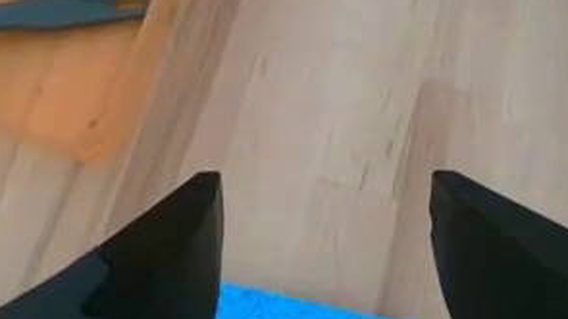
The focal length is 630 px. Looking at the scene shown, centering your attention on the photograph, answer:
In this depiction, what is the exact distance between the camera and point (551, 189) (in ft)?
1.11

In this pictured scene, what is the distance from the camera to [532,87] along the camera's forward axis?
35.2 cm

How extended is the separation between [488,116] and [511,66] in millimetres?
35

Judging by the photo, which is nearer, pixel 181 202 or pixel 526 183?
pixel 181 202

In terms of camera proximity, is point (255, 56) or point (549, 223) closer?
point (549, 223)

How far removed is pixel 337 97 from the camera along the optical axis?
13.39 inches

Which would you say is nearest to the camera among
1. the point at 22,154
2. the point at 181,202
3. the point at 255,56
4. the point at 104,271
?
the point at 104,271

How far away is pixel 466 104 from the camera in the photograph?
13.62 inches

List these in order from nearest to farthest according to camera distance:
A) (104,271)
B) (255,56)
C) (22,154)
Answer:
(104,271) → (22,154) → (255,56)

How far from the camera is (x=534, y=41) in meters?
0.36

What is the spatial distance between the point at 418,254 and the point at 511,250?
251 millimetres

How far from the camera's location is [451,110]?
0.34 meters

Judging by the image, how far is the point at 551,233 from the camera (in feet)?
0.27

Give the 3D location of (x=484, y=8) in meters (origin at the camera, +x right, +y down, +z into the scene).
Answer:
(0.118, -0.089, 0.362)

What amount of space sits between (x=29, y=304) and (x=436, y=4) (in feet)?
1.10

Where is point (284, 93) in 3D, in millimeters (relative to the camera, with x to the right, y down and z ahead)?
(0, -37, 338)

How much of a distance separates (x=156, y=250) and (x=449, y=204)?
0.05 metres

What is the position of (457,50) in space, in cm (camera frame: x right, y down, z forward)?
(9.9, -6.3, 35.4)

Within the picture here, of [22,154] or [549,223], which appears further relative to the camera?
[22,154]

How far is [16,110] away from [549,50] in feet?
0.98

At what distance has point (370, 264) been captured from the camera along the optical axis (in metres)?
0.32

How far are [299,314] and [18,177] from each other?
0.508ft

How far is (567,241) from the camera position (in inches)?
3.12
